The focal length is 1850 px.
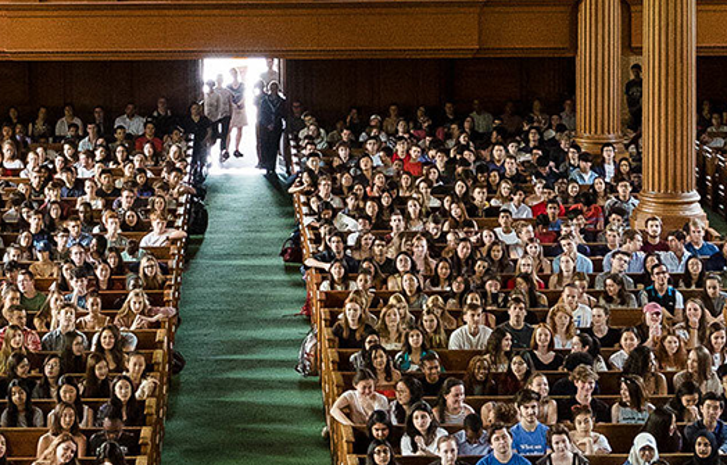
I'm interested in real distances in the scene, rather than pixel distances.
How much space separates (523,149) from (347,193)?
183 inches

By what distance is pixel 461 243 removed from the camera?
17.0 m

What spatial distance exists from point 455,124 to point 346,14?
10.8 feet

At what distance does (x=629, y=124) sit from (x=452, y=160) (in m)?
5.52

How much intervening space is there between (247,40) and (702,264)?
1066cm

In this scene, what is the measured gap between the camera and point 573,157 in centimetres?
2349

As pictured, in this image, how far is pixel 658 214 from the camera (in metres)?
20.5

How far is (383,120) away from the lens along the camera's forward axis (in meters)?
30.0

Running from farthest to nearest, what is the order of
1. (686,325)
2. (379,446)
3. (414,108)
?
(414,108) > (686,325) > (379,446)

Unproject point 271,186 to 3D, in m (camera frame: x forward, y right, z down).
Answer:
(28.95, -1.44, -0.72)

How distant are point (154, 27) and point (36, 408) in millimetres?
14560

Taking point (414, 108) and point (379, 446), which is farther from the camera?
point (414, 108)

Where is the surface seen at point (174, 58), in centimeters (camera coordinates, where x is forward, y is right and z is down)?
(2684, -275, -252)

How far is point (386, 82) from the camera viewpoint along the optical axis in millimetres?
31177

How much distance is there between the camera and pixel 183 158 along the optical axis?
81.1 feet

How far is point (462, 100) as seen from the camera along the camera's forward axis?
1227 inches

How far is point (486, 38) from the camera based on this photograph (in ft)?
88.2

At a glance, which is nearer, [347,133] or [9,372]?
[9,372]

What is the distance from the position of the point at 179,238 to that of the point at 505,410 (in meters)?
7.61

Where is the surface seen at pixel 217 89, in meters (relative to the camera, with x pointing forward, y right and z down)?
(30.29, -2.40, -2.34)

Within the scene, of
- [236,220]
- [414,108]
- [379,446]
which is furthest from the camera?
[414,108]

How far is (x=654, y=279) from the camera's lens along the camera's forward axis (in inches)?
635

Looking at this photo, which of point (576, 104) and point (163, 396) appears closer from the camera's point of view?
point (163, 396)
